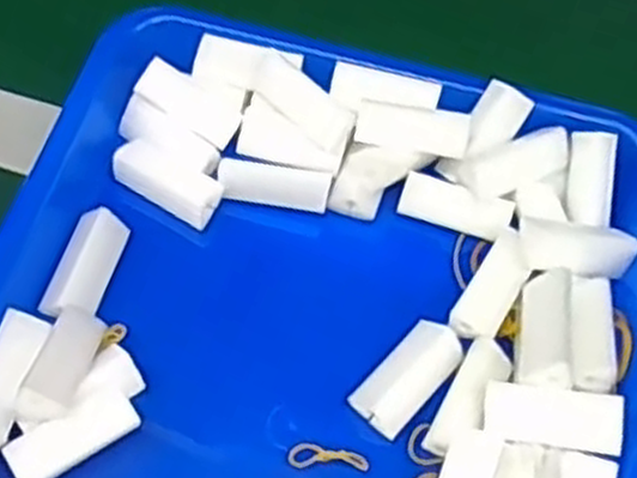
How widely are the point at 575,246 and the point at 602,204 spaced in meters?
0.032

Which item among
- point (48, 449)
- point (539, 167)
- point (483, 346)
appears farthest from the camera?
point (539, 167)

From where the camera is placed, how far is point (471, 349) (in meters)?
0.348

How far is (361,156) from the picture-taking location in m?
0.377

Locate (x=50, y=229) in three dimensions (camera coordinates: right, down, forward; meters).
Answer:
(-0.105, -0.004, 0.354)

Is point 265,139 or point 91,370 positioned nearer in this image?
point 91,370

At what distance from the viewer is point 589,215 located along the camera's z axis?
14.97 inches

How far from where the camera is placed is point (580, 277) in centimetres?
35.4

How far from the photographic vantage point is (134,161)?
375 millimetres

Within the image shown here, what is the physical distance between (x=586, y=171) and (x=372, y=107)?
92mm

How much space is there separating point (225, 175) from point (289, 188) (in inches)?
1.07

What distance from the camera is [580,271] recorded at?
35.4 centimetres

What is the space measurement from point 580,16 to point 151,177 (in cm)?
83.5

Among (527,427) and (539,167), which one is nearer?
(527,427)

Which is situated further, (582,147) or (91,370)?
(582,147)

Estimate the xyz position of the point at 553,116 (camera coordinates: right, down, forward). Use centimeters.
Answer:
(9.9, -5.1, 39.1)

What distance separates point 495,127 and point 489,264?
0.062 meters

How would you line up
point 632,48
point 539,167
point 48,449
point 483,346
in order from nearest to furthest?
point 48,449
point 483,346
point 539,167
point 632,48

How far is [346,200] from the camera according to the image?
37.8 cm

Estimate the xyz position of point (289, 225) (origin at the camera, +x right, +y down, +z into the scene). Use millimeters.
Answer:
(-13, -6, 390)

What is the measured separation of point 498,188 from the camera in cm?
37.4

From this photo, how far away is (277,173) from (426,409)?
115mm

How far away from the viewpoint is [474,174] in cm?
37.4
